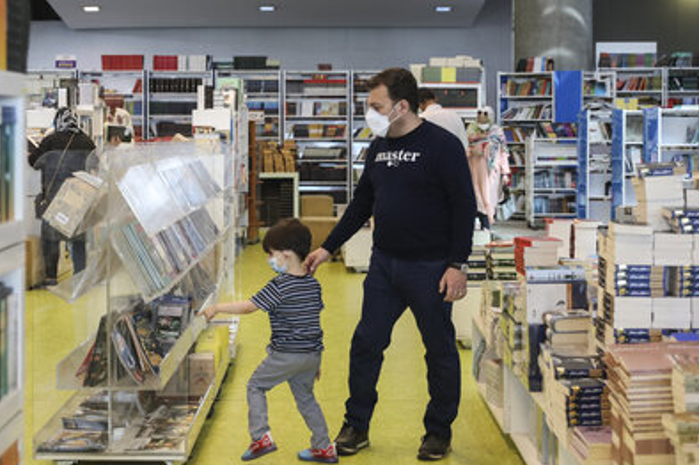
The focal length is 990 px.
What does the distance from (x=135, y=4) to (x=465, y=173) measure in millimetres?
14207

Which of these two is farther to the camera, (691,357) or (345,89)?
(345,89)

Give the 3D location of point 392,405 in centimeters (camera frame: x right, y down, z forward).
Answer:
(23, 94, 537)

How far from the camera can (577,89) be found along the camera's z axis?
48.7 ft

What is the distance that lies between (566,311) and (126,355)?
5.96 ft

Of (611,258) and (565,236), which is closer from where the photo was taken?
(611,258)

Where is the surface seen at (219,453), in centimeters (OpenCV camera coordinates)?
(-59, 101, 447)

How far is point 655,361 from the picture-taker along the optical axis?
2.86m

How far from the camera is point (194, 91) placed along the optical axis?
16.5 m

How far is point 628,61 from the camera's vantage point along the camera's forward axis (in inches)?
641

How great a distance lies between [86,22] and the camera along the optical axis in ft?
63.0

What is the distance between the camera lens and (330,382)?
231 inches

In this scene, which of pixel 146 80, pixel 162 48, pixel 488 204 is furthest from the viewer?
pixel 162 48

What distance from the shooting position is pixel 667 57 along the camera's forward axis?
54.6 feet

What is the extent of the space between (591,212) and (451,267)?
32.7ft

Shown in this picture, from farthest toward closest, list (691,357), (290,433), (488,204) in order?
(488,204) > (290,433) > (691,357)

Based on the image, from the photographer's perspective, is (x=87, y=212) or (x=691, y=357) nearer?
(x=691, y=357)

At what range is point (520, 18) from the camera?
15.4 meters

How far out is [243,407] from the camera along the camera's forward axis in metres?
5.26

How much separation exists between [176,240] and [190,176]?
904mm

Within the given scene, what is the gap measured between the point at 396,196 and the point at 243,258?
825 cm

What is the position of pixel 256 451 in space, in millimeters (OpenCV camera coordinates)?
(-403, 949, 4263)

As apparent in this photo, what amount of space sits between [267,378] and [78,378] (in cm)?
78
